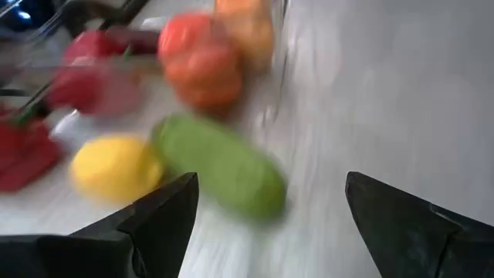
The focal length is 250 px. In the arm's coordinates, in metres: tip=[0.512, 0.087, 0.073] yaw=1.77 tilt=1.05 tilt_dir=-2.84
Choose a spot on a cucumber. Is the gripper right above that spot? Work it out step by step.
Cucumber: at (220, 167)
Going straight down, the gripper lands at: (283, 238)
Error right in the picture ≈ -0.035 m
Error up in the picture ≈ 0.035 m
Picture right, in the arm's axes = (cos(yaw), sin(yaw)) = (cos(1.77), sin(1.77)) = (-0.198, 0.980)
Picture up, in the arm's axes = (-sin(yaw), cos(yaw)) = (-0.980, -0.198)
Move = error right · picture right + error up · picture up = -0.035 · (-0.198, 0.980) + 0.035 · (-0.980, -0.198) = (-0.027, -0.041) m
New position = tip + move = (0.512, 0.087) + (-0.027, -0.041) = (0.485, 0.046) m
Distance to move = √((-0.027)² + (-0.041)²) = 0.049 m
Lined up (within 0.02 m)? 0.049 ≥ 0.02, so no
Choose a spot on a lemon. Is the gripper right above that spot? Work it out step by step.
Lemon: at (116, 167)
Going straight down, the gripper lands at: (283, 238)
Error right in the picture ≈ -0.109 m
Error up in the picture ≈ 0.040 m
Picture right, in the arm's axes = (cos(yaw), sin(yaw)) = (cos(1.77), sin(1.77)) = (-0.198, 0.980)
Picture up, in the arm's axes = (-sin(yaw), cos(yaw)) = (-0.980, -0.198)
Move = error right · picture right + error up · picture up = -0.109 · (-0.198, 0.980) + 0.040 · (-0.980, -0.198) = (-0.018, -0.115) m
New position = tip + move = (0.512, 0.087) + (-0.018, -0.115) = (0.494, -0.028) m
Distance to move = √((-0.018)² + (-0.115)²) = 0.116 m
Lined up (within 0.02 m)? 0.116 ≥ 0.02, so no
